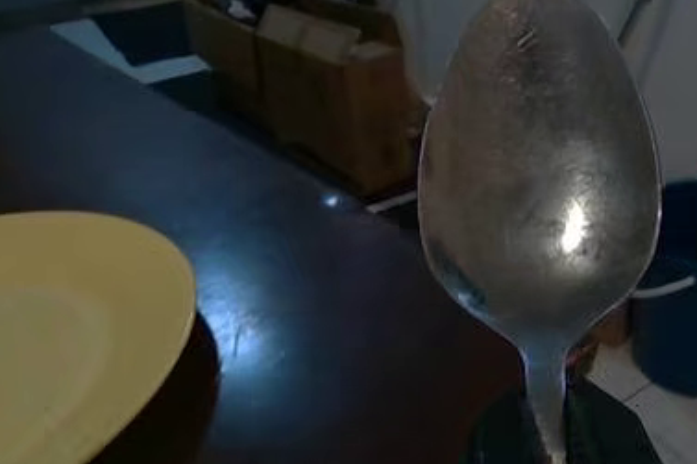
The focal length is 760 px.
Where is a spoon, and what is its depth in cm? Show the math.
Pixel: (540, 178)
Edges: (440, 283), (638, 283)
Apparent size = 638 - 440 = 198 px
Real size ~ 3.3 cm
Distance from the camera = focal length * real size / apparent size = 760 * 3.3 / 198 = 12.7 cm
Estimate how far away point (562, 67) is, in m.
0.12
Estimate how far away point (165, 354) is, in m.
0.27
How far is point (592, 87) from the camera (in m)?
0.12
